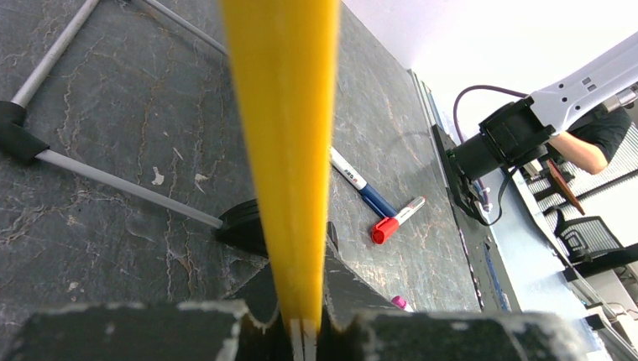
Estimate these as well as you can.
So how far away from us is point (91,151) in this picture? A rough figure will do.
6 inches

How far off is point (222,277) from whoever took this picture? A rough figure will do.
7 inches

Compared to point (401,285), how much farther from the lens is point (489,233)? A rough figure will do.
11 inches

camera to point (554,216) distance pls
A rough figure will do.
138 inches

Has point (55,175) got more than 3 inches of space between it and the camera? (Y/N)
Y

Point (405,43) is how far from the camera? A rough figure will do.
30 inches

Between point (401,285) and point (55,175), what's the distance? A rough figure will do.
10 inches

